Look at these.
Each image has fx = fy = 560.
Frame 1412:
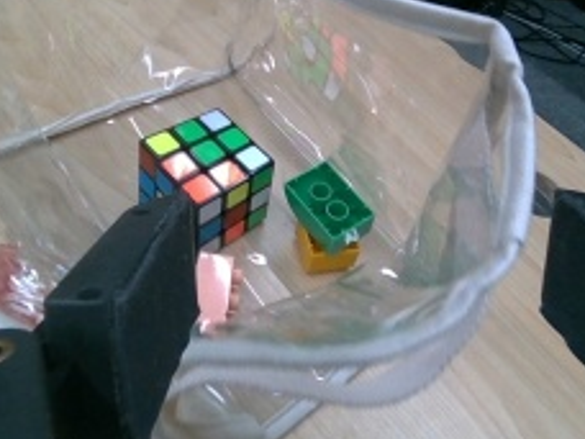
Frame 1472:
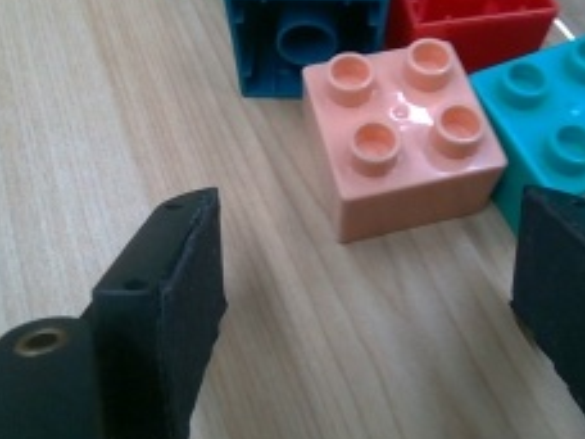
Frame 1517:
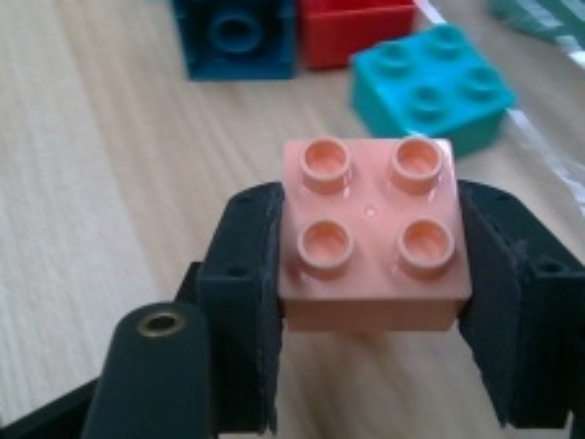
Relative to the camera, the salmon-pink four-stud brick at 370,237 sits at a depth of 0.094m.
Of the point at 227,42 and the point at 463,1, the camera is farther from the point at 463,1.
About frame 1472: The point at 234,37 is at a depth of 0.113m.
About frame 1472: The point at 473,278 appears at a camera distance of 0.110m.
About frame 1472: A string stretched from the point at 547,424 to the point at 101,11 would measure 0.140m.
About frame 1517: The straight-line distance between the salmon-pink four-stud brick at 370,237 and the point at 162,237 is 0.065m.
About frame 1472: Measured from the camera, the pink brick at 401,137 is 0.102m away.
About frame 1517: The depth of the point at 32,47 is 0.173m.
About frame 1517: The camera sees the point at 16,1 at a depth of 0.183m.
